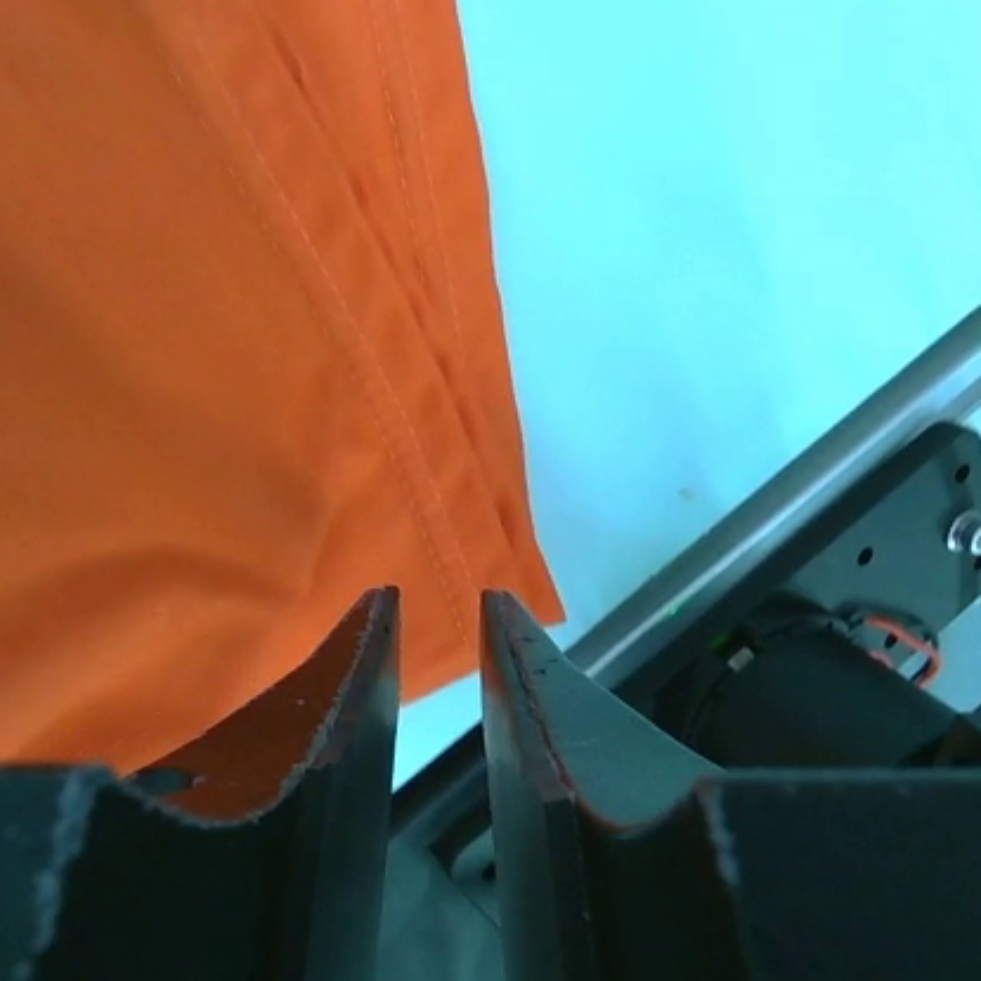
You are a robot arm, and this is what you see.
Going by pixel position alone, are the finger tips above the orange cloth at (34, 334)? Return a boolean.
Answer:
False.
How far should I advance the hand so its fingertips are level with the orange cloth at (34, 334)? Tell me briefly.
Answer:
0.043 m or so.
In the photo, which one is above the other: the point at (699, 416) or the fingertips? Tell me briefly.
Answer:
In the photo, the point at (699, 416) is above the fingertips.
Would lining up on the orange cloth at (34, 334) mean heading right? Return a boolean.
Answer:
False
